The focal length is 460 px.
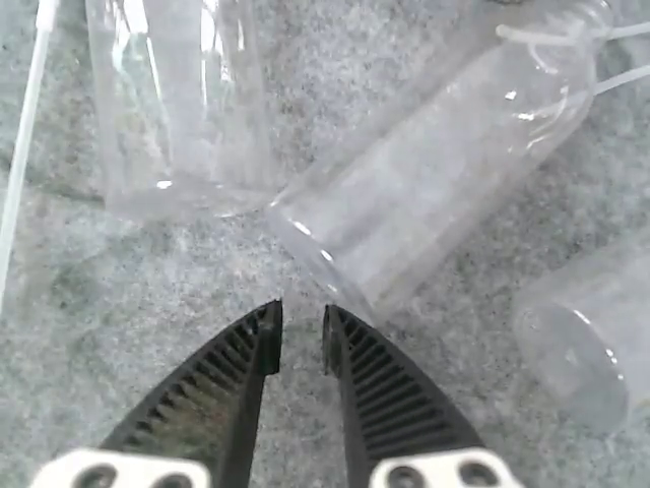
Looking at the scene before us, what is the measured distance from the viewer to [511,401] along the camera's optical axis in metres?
0.141

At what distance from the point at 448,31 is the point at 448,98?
0.022 metres

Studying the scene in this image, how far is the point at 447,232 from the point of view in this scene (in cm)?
14.3

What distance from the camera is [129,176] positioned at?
136 mm

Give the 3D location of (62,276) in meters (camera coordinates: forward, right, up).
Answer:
(0.131, -0.077, -0.009)

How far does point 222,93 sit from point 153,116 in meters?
0.022

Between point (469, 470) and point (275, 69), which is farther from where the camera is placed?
point (275, 69)

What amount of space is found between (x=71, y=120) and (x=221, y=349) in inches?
3.36

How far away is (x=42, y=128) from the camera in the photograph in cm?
13.4

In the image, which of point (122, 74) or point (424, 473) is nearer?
point (424, 473)

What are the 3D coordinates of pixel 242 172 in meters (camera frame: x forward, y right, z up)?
(0.139, -0.028, 0.022)

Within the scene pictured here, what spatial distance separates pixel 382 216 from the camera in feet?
0.464

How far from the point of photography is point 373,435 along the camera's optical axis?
0.090m

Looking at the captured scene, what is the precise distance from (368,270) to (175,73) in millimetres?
84

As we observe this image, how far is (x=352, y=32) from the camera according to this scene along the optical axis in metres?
0.146

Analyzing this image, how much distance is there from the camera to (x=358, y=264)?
139mm

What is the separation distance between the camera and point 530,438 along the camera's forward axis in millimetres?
140

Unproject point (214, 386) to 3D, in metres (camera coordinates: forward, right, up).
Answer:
(0.092, -0.024, -0.028)

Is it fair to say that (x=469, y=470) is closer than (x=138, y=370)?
Yes

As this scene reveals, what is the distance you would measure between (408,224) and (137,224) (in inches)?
3.19

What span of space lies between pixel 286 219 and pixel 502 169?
0.070 meters
